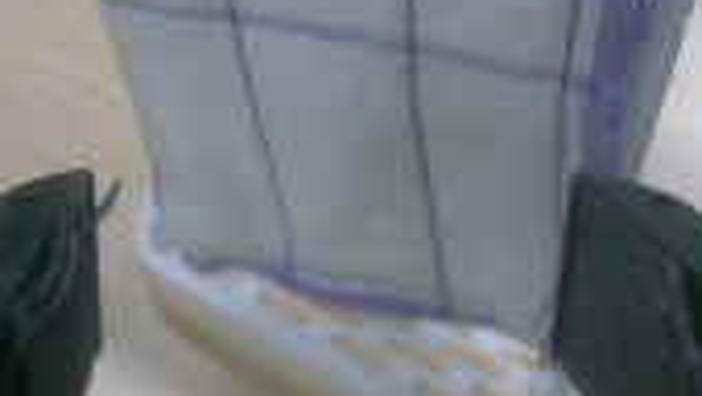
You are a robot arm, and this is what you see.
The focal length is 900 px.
distance from camera to pixel x=43, y=373?
[a] 2.9 inches [b] 29.1 inches [c] 13.5 inches [d] 6.3 inches
[a] 2.9 inches
Checking: how far is pixel x=266, y=84 from my camera right now?
[a] 8.5 inches [b] 4.7 inches
[a] 8.5 inches
Tell me if pixel x=666, y=332 is beyond 5 inches from the camera.
[a] Yes [b] No
[b] No
Camera-to-pixel x=307, y=369 range?
[a] 22.5 inches [b] 44.2 inches [c] 11.5 inches
[c] 11.5 inches
How far from the camera would you say pixel x=592, y=224 is?
[a] 7.9 inches [b] 3.9 inches
[b] 3.9 inches
Verify: pixel x=328, y=158 has smaller depth from the camera than pixel x=72, y=146.
[a] No [b] Yes
[b] Yes
Can you estimate how far pixel x=592, y=224 is from pixel x=666, y=332?
[a] 4.1 inches [b] 2.3 inches [c] 1.2 inches [d] 0.7 inches
[d] 0.7 inches
